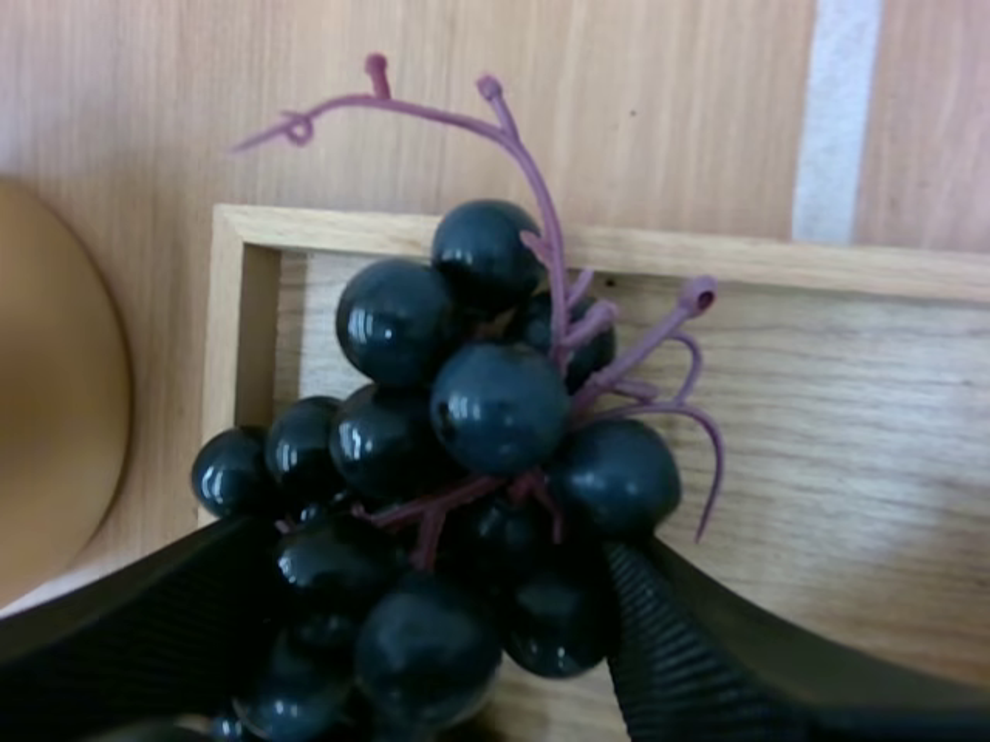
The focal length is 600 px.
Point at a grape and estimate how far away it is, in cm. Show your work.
Position in the image: (466, 449)
Edge pixels: (431, 401), (568, 418)
Apparent size = sqrt((568 - 431)^2 + (418 - 401)^2) = 138 px
True size ≈ 2.0 cm
Distance from the camera = focal length * true size / apparent size = 600 * 2.0 / 138 = 8.7 cm
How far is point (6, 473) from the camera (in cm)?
12.4
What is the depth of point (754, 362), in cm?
12.0
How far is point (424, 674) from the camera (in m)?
0.081
